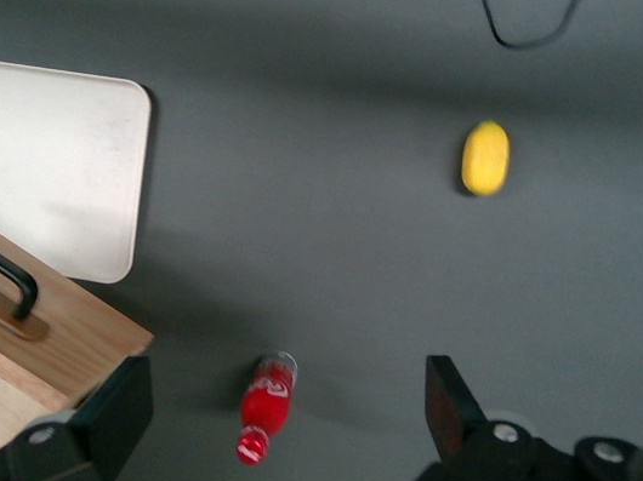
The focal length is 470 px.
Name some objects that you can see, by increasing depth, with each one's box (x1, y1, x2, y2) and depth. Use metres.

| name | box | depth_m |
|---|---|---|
| red bottle | [237, 351, 297, 465] | 0.499 |
| yellow lemon | [462, 121, 510, 196] | 0.543 |

